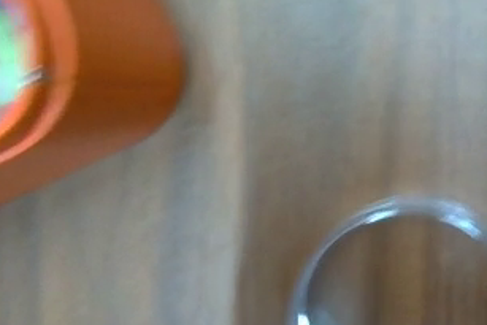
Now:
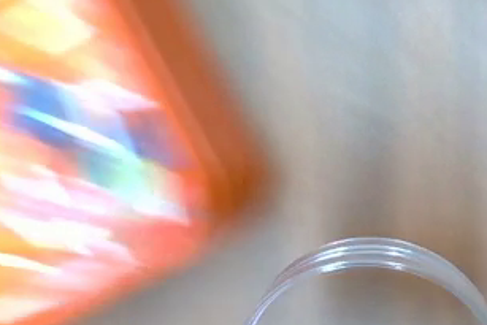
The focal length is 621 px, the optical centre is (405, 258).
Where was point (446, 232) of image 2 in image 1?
[412, 149]
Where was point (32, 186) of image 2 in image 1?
out of view
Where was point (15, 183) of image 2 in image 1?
out of view
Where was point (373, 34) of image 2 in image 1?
out of view
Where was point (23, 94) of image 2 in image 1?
out of view
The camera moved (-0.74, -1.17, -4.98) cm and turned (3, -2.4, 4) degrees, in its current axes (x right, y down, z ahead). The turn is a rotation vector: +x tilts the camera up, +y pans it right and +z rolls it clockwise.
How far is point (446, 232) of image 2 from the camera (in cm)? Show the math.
Same point in image 1: (412, 149)
Lens distortion: small
Without the rotation = (412, 149) rotated by (-3, 2.4, -4) degrees = (431, 181)
Disparity in y = 181 - 232 = -51 px
Pixels from centre = 181 - 258 = -77 px
Depth = (focal length × move down - pixels from centre × move ahead) / disparity = (621 × (-1.17) - (-77) × (-4.98)) / (-51) = (-726.57 - 383.46) / (-51) = -1110.03 / (-51) = 21.8 cm
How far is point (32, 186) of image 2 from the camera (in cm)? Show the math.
Same point in image 1: out of view, so can't triangulate
Estimated depth ≈ 22.1 cm
